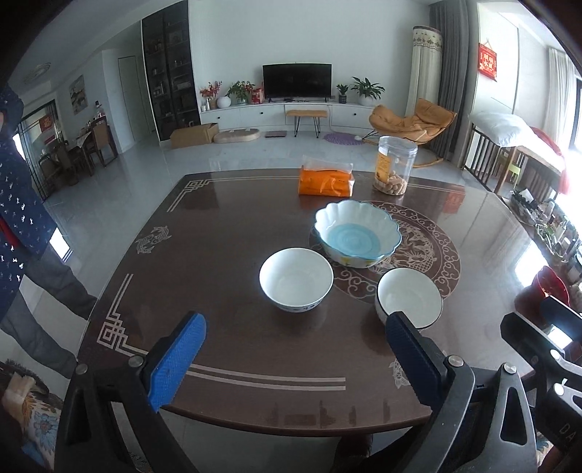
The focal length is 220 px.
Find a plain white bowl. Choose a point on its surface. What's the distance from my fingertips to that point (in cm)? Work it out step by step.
Where the fingertips would meet: pixel (293, 308), depth ≈ 13.1 cm
Plain white bowl: pixel (295, 278), depth ≈ 37.4 cm
Forward = object depth - fingertip depth = 37.4 - 13.1 = 24.3 cm
Right of the fingertips ≈ 0.3 cm
Down from the fingertips ≈ 1.4 cm
Total distance = √(forward² + right² + down²) = √(24.3² + 0.3² + 1.4²) = 24.3 cm
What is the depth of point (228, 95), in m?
2.385
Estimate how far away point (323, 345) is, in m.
0.314
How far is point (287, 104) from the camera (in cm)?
237.1
